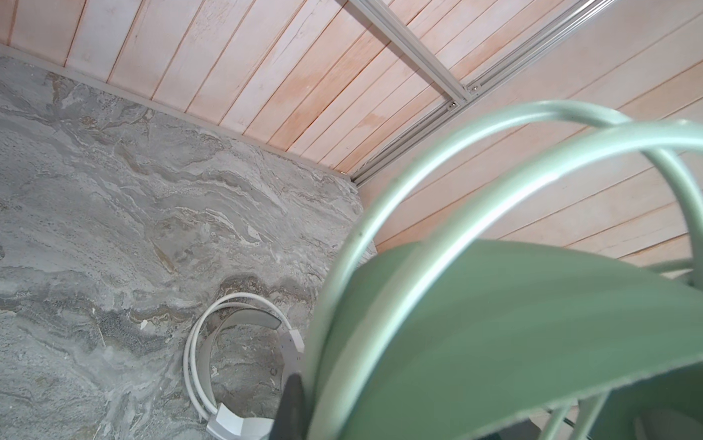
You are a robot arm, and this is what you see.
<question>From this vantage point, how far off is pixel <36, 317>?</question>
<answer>Estimated at 0.344 meters.</answer>
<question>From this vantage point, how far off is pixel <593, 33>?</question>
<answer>Estimated at 0.757 meters.</answer>
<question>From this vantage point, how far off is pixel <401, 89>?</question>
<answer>Estimated at 0.836 meters.</answer>
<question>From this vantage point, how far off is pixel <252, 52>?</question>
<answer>Estimated at 0.609 meters.</answer>
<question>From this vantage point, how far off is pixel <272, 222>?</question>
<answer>Estimated at 0.692 meters.</answer>
